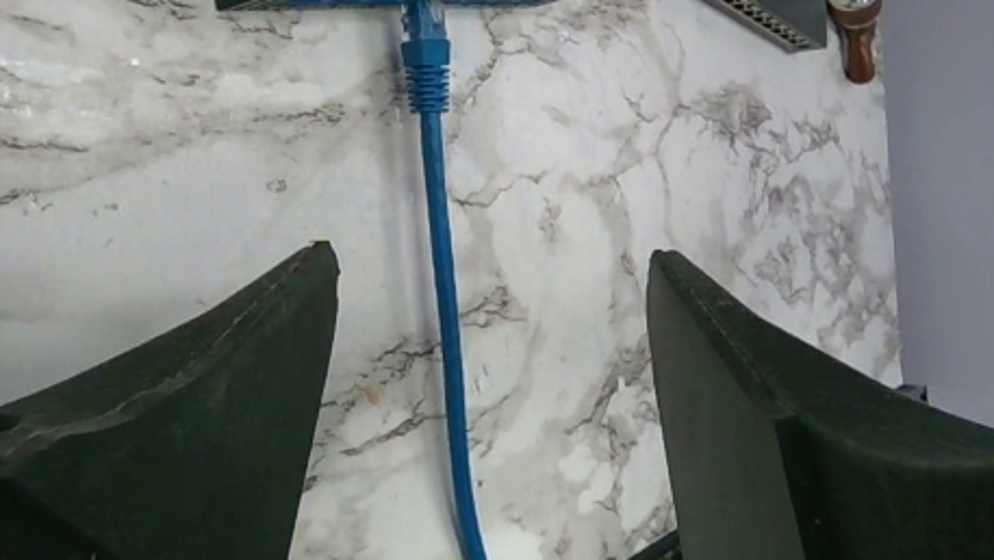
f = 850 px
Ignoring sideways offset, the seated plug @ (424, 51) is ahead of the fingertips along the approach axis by 10.4 centimeters.
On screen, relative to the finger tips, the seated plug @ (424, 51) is higher.
